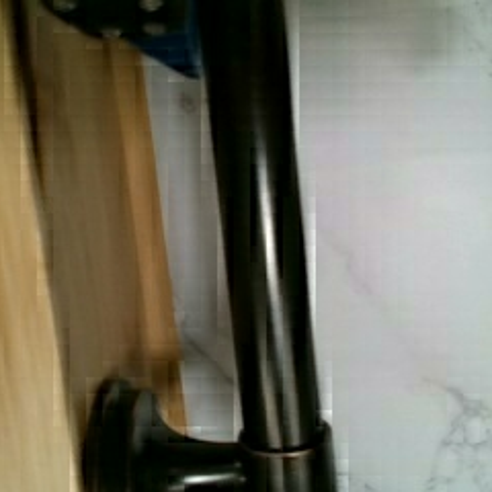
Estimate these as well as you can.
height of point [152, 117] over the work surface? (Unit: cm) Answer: About 0cm.
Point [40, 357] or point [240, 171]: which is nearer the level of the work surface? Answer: Point [240, 171].
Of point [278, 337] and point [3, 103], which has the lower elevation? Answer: Point [278, 337].
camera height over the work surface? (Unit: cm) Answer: About 24cm.
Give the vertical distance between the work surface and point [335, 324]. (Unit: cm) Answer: About 0cm.
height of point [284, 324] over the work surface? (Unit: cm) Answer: About 9cm.
